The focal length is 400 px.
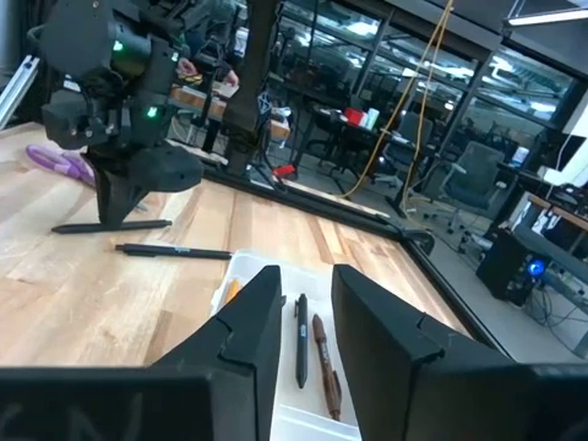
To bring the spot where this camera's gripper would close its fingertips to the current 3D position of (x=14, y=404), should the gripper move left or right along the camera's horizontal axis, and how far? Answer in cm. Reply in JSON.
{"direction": "left", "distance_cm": 2.9}

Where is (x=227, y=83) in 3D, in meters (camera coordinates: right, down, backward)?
(-0.278, -0.565, -1.633)

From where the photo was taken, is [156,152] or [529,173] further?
[529,173]

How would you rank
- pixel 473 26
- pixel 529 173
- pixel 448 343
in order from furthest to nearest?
pixel 473 26
pixel 529 173
pixel 448 343

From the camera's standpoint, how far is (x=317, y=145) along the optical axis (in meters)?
4.312

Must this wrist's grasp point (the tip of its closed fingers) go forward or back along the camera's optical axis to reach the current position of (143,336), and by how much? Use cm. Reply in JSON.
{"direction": "forward", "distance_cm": 21.8}

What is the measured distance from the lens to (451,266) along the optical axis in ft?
11.671

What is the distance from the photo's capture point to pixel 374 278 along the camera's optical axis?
0.613 m

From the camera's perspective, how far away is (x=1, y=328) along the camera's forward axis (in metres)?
0.279

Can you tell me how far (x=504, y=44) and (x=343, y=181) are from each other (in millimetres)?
2461

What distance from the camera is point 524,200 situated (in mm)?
3566

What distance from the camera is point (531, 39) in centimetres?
458.1

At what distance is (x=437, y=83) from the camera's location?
4358 millimetres

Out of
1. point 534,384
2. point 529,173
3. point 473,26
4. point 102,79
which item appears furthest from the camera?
point 473,26

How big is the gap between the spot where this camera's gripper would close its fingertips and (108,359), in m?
0.247

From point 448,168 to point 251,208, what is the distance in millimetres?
4027

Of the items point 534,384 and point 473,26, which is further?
point 473,26

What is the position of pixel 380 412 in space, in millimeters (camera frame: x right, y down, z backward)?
(16, 37, -77)

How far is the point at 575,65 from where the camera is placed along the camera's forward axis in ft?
15.142

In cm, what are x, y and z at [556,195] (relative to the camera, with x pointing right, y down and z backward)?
(225.8, -21.6, -349.3)

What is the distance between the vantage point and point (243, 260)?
458 millimetres

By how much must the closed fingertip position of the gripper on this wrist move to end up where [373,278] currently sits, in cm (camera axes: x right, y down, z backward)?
(11.3, 7.0, -50.2)

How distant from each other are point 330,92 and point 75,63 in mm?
4308

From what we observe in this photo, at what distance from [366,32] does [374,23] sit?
0.115 m

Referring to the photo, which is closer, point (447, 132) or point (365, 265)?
point (365, 265)

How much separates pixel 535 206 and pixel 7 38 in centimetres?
476.0

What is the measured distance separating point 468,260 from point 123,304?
155.82 inches
